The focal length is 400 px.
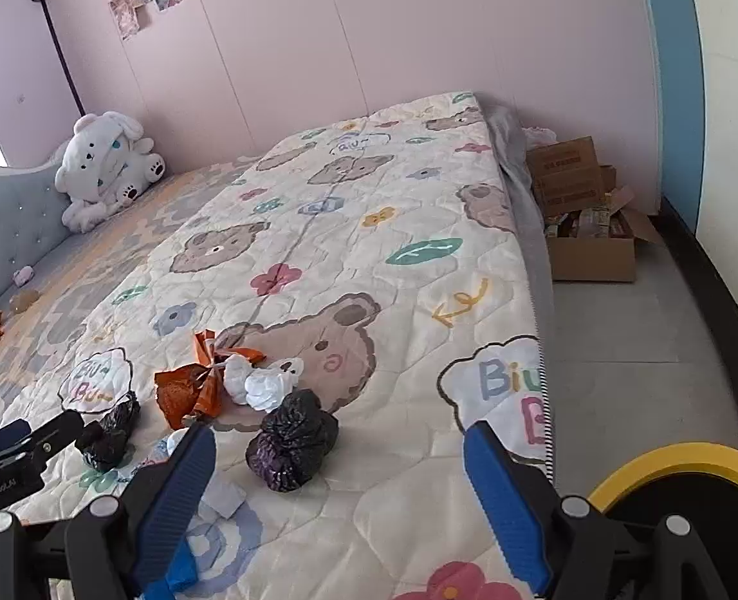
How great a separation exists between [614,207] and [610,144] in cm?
25.6

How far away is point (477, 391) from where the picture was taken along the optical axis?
1.088ft

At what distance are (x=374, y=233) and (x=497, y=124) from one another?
2.359ft

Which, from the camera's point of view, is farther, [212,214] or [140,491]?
[212,214]

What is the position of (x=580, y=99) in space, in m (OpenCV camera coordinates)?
(0.821, -0.774, 1.219)

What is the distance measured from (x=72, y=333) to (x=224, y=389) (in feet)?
1.79

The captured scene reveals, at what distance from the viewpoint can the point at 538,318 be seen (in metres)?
0.41

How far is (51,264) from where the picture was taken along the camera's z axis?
1.41 metres

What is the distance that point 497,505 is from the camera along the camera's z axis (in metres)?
0.09

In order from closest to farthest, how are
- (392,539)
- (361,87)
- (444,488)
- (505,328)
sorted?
1. (392,539)
2. (444,488)
3. (505,328)
4. (361,87)

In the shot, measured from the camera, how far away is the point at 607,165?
1.33 metres

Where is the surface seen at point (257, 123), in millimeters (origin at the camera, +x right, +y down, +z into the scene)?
(-516, -845, 1691)

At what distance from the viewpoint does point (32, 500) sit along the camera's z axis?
304 millimetres

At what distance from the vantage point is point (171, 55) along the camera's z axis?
5.019ft

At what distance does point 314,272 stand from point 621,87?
4.629ft

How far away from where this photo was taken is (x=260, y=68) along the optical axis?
150.8cm

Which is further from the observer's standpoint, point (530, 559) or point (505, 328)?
point (505, 328)
